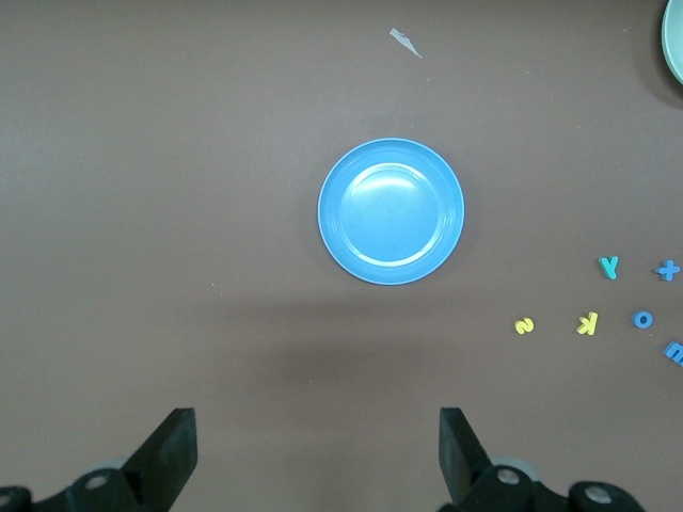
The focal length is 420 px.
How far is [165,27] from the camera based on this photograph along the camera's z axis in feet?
1.809

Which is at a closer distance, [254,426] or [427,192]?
[427,192]

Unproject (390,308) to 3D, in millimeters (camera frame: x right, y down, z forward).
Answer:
(65, 69, 596)

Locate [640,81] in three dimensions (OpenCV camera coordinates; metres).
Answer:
(0.402, -0.244, 0.557)

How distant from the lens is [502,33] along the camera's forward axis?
21.69 inches

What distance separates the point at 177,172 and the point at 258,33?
0.218 m

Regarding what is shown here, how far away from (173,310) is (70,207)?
20.4 cm

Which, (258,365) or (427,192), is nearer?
(427,192)

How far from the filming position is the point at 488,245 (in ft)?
1.920

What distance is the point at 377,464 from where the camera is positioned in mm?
624

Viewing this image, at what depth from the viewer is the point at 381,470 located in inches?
24.60

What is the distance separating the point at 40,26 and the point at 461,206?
615 mm

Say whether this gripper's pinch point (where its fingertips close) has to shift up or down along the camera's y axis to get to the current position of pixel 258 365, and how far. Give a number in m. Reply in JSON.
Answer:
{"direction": "down", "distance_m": 0.091}

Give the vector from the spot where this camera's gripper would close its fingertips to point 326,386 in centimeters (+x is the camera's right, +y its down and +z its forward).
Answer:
(-1.7, 12.4, 44.5)

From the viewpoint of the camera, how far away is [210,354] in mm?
605

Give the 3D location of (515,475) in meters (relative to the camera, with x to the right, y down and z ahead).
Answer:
(0.043, 0.054, 0.103)

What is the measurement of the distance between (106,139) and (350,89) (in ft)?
1.133

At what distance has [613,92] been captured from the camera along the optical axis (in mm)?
559

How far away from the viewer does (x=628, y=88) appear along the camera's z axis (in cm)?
55.8

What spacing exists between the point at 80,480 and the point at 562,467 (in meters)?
0.704

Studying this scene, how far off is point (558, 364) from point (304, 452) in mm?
401

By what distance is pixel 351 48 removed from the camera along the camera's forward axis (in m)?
0.554

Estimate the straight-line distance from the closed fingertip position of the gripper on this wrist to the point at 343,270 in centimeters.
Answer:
42.8

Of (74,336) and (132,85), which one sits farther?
(74,336)

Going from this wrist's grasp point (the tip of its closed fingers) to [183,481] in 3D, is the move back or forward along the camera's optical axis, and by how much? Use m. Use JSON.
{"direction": "back", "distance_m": 0.027}
